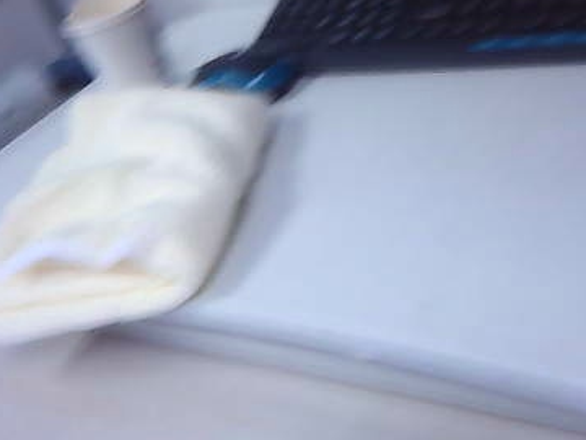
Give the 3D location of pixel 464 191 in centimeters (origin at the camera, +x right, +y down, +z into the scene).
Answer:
(8.9, -1.5, 38.3)

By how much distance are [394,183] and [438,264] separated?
0.076 meters

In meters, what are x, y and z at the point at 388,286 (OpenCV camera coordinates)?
(0.045, 0.031, 0.346)

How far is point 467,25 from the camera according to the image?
0.489m

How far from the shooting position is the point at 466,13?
0.497 metres

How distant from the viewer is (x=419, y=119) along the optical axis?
45.1cm

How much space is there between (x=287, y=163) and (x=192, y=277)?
0.369ft

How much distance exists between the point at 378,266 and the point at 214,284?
0.089 metres

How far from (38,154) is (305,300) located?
0.334 m

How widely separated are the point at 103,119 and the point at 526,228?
11.31 inches

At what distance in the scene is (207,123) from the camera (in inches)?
17.97

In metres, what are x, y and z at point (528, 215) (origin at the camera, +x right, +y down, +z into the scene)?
(0.112, -0.002, 0.353)

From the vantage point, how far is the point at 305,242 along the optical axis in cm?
39.1

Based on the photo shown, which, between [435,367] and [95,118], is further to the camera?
[95,118]

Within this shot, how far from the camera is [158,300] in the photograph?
0.390 meters

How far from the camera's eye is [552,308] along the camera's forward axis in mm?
305

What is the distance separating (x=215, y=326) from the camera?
0.393m

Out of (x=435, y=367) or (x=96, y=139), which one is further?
(x=96, y=139)

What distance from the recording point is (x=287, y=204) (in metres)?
0.425

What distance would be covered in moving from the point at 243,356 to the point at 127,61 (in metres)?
0.298
